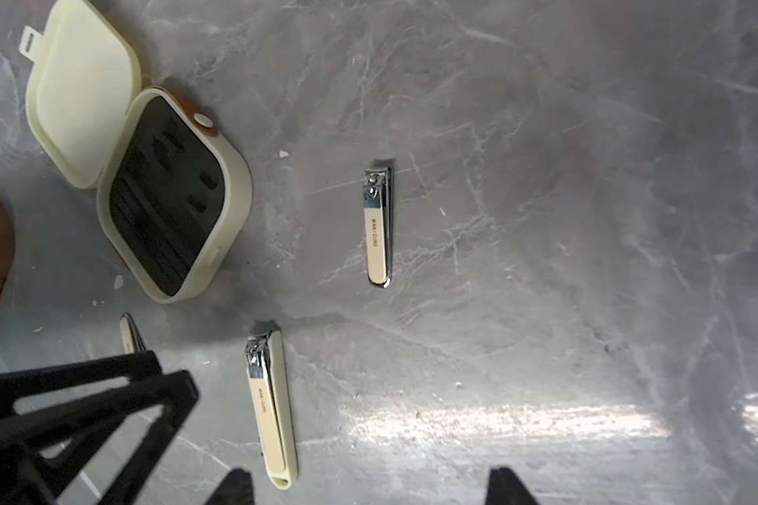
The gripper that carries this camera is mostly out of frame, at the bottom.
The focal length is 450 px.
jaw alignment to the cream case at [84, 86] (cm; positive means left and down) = (20.1, -3.7)
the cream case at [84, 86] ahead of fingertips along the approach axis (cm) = 28.5
